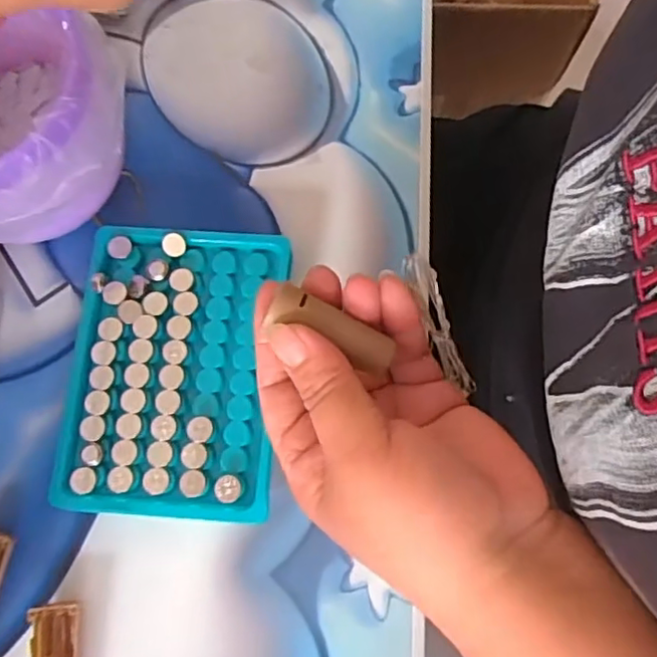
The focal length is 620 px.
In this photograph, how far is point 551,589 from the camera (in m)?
0.19

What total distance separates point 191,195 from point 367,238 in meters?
0.10

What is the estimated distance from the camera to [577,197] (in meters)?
0.23

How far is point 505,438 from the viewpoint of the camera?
23.1 centimetres

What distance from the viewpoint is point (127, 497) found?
27.2 centimetres

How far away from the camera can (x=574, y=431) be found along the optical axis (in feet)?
0.69

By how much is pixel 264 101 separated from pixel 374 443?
0.723 ft

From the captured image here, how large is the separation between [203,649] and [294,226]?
204mm

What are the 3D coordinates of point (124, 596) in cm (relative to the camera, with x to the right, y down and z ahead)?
(-9.1, 12.0, 27.7)

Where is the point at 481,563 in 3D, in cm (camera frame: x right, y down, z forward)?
(4.7, 7.2, 19.1)

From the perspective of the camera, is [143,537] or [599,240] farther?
[143,537]

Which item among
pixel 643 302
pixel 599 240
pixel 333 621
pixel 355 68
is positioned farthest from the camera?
pixel 355 68

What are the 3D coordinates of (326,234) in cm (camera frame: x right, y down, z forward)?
(-0.1, -4.9, 32.4)

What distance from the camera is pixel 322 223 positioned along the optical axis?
1.062 feet

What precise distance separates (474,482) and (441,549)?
24mm

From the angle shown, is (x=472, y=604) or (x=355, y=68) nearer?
(x=472, y=604)

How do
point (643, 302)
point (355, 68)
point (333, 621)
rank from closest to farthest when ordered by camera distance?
point (643, 302) < point (333, 621) < point (355, 68)

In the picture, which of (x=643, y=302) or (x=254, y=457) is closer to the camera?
(x=643, y=302)

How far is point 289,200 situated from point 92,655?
0.762ft

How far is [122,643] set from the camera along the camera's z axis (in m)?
0.27

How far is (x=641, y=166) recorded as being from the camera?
198 millimetres

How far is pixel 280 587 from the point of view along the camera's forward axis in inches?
10.91

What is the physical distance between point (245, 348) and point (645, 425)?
6.80 inches
